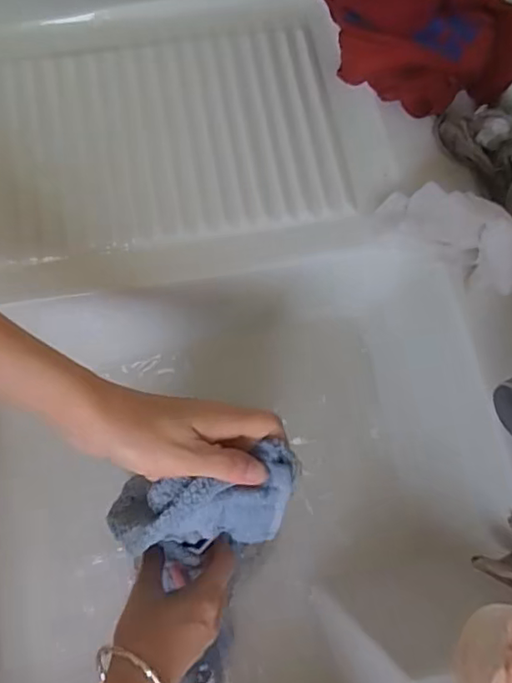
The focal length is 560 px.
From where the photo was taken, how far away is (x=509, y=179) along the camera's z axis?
1.420ft

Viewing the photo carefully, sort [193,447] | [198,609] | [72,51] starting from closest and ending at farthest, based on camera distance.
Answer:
[193,447] → [198,609] → [72,51]

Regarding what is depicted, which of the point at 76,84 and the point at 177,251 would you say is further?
the point at 76,84

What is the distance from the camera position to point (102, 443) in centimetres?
30.5

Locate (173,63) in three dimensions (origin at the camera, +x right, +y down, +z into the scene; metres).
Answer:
(-0.078, -0.260, 0.498)

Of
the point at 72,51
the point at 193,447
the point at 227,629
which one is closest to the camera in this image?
the point at 193,447

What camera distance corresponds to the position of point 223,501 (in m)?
0.345

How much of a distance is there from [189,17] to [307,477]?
441 millimetres

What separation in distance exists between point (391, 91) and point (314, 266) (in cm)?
15.5

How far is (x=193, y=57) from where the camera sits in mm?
500

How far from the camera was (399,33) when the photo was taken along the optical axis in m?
0.415

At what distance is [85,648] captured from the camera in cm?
49.9

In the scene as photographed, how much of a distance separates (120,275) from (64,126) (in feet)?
0.698

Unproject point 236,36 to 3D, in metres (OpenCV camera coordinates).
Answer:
(-0.018, -0.281, 0.491)

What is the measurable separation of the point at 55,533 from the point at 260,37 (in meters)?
0.495

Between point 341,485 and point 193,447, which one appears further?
point 341,485

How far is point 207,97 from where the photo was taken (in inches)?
21.06

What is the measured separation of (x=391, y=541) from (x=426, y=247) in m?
0.261

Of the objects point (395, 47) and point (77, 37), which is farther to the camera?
point (77, 37)

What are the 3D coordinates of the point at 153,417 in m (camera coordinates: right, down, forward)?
(-0.058, 0.042, 0.315)

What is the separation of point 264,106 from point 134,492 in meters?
0.385

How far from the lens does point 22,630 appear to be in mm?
494

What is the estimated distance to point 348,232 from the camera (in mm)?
447
